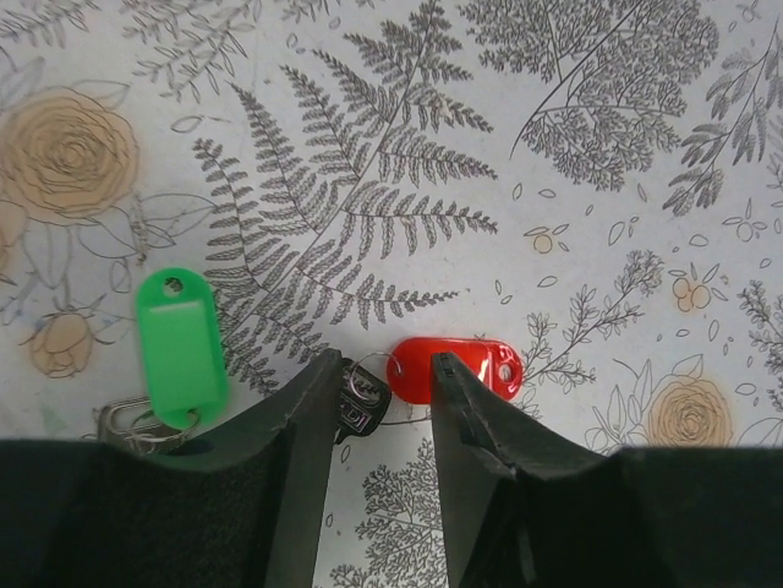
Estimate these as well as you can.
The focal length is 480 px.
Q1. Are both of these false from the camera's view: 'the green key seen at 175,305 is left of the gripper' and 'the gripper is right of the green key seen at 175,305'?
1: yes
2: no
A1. 2: no

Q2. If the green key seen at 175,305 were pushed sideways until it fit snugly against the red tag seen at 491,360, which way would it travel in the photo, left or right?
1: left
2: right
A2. 2: right

